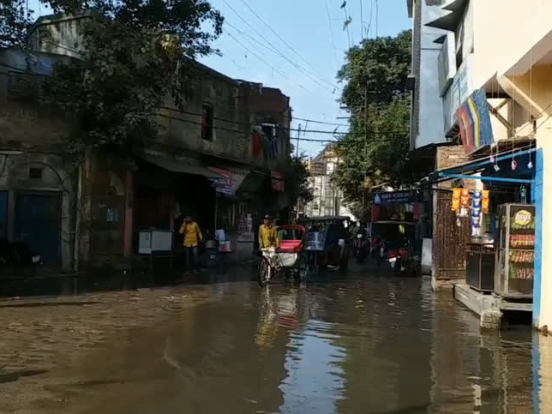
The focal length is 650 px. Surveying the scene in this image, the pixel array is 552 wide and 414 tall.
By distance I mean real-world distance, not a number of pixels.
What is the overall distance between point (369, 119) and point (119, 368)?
29.0 m

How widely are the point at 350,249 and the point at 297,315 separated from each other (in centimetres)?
1606

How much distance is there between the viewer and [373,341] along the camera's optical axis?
8858 mm

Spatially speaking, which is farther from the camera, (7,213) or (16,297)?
(7,213)

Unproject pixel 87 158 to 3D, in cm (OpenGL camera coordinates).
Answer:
(-542, 140, -1840)

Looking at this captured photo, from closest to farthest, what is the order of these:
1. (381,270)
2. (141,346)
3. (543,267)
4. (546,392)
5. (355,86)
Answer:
(546,392) → (141,346) → (543,267) → (381,270) → (355,86)

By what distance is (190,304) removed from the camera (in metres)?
12.2

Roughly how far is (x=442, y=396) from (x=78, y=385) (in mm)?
3435

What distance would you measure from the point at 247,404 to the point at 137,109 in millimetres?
13726

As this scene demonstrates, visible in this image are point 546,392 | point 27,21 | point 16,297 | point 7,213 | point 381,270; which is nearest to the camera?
point 546,392

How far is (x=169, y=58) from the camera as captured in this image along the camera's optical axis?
17.9m

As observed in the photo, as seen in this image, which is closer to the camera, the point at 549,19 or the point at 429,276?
the point at 549,19

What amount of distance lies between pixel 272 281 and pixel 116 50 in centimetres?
750

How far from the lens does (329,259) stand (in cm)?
2312

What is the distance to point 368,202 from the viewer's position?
36.0 m

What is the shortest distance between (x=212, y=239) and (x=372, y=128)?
12446 millimetres

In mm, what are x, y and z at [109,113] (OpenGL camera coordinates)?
(-4704, 2636, -18113)

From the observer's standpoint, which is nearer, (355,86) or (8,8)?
(8,8)

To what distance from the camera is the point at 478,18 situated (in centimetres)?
1342

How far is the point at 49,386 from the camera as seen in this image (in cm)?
601

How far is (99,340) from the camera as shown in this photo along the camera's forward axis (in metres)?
8.34

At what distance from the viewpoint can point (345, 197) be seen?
39.3 m

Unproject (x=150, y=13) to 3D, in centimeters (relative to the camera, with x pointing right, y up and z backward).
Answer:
(-396, 611, -2028)
